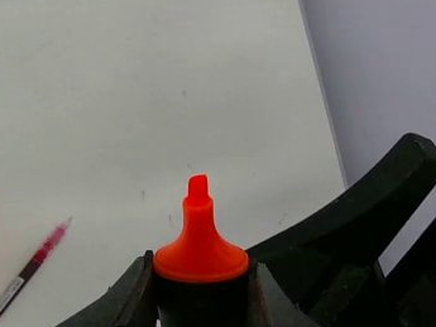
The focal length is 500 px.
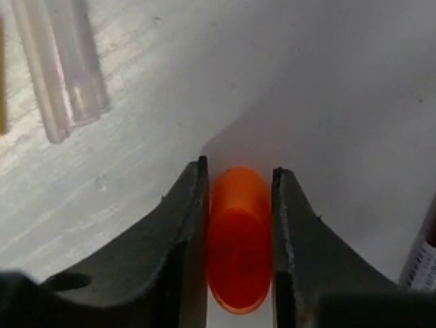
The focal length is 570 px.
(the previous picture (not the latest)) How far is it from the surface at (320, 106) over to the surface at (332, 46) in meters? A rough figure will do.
roughly 0.10 m
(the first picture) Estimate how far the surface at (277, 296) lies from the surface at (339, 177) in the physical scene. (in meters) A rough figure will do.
Around 0.55 m.
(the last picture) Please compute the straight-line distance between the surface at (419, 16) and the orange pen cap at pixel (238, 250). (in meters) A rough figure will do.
I'd say 0.08 m.
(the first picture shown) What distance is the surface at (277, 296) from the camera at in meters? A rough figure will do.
It's roughly 0.11 m from the lens.
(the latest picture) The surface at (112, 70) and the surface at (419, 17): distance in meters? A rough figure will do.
I'd say 0.08 m.
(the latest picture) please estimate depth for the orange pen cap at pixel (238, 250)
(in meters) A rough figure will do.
Depth: 0.13 m.
